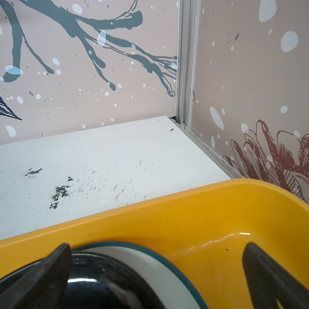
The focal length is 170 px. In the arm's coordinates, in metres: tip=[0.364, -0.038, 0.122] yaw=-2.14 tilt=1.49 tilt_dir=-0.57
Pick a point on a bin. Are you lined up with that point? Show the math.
Bin: at (178, 208)
Going straight down, the gripper lands at: (158, 297)
Gap right in the image ≈ 0.023 m
Gap up in the image ≈ 0.073 m
Image right, in the arm's axes = (cos(yaw), sin(yaw)) = (cos(-2.14), sin(-2.14)) = (-0.539, -0.842)
Image up, in the arm's axes = (-sin(yaw), cos(yaw)) = (0.842, -0.539)
Move = gap right * image right + gap up * image up = 0.023 * (-0.539, -0.842) + 0.073 * (0.842, -0.539) = (0.049, -0.059) m
Target = tip + move = (0.364, -0.038) + (0.049, -0.059) = (0.413, -0.097) m
Distance to move = sqrt(0.049^2 + (-0.059)^2) = 0.077 m
Lined up (within 0.02 m)? 0.077 >= 0.02, so no
